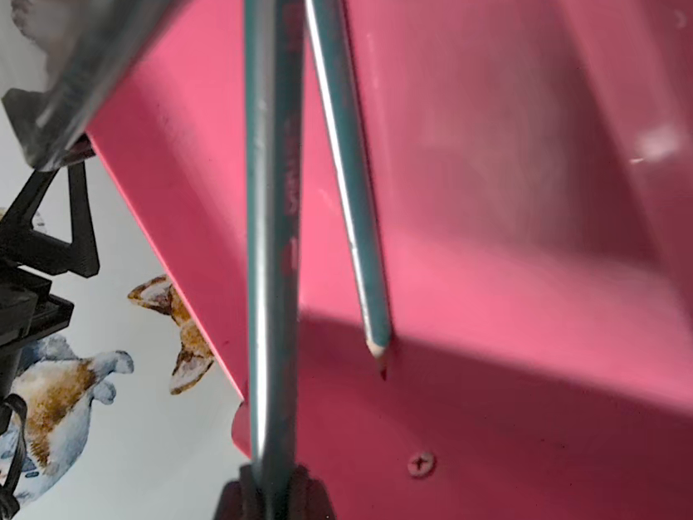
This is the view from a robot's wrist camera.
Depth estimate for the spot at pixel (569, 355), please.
4.3 in
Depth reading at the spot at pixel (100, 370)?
26.1 in
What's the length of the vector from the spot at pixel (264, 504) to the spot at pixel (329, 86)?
2.8 in
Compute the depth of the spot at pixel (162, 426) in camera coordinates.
28.5 in
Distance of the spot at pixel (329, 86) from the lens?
4.3 in
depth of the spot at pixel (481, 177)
4.0 in
